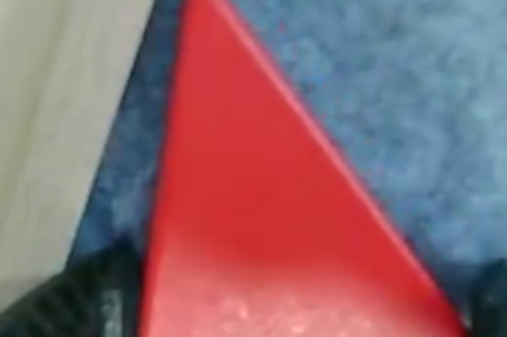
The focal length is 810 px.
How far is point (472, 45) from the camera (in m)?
0.108
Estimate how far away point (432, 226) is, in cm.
11.6
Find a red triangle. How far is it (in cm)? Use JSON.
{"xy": [296, 323], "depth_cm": 11.1}
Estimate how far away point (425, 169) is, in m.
0.113
